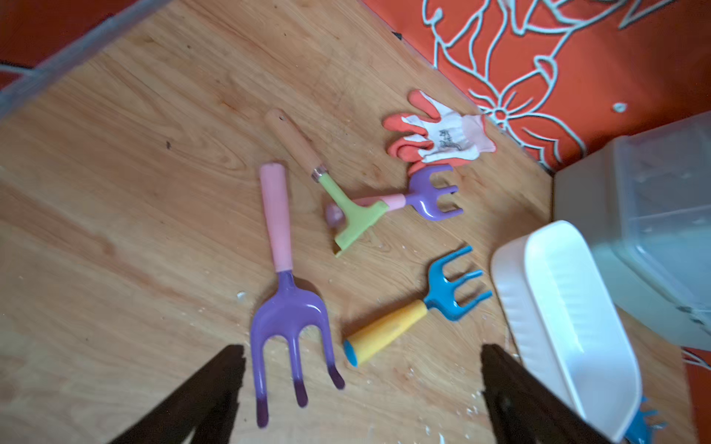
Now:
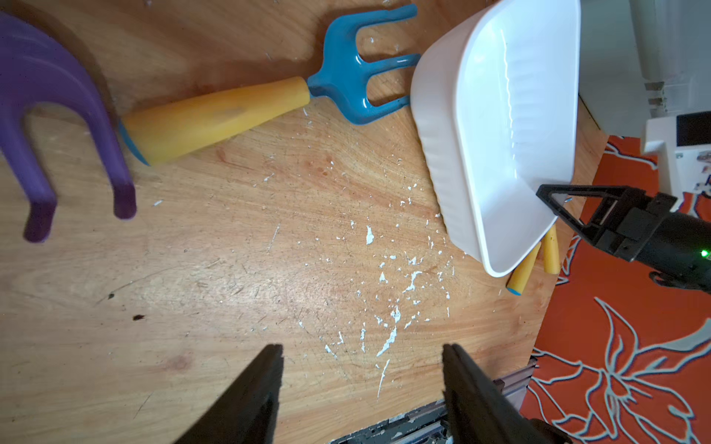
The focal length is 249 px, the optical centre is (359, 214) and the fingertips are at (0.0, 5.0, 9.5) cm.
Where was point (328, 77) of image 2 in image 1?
[433, 295]
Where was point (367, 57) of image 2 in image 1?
[450, 278]
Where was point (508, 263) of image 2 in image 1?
out of view
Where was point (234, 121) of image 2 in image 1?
[395, 332]
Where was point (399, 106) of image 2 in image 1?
[476, 303]
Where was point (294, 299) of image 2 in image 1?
out of view
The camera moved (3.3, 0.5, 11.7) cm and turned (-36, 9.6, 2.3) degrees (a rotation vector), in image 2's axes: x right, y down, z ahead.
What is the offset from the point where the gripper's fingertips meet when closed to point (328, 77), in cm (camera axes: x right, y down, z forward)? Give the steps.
Match in image 1: (433, 295)
Lens distortion: small, but non-square pixels can throw off triangulation
Depth by eye ≈ 18.1 cm
Right of the camera ≈ -2.3 cm
Down from the camera ≈ -9.3 cm
Offset = (right, down, depth) − fingertips = (-2.3, -9.3, 18.1) − (0.0, 5.0, 9.5) = (-2.3, -14.3, 8.6) cm
Is that point where the fingertips would close? no
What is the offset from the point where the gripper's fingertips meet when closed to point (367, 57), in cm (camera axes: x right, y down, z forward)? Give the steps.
Match in image 1: (450, 278)
Lens distortion: small, but non-square pixels can throw off triangulation
Depth by eye ≈ 20.4 cm
Right of the camera ≈ 0.7 cm
Down from the camera ≈ -12.1 cm
Offset = (right, down, depth) − fingertips = (0.7, -12.1, 20.4) − (0.0, 5.0, 9.5) = (0.7, -17.1, 10.9) cm
Is that point where the fingertips would close? no
